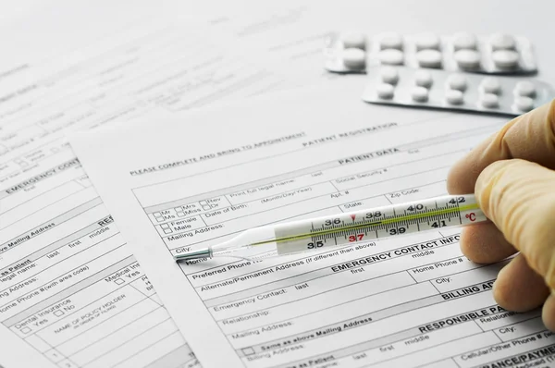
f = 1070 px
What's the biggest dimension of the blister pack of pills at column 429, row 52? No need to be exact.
It's 92 millimeters long.
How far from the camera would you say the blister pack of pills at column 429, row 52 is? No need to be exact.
About 465 millimeters from the camera.
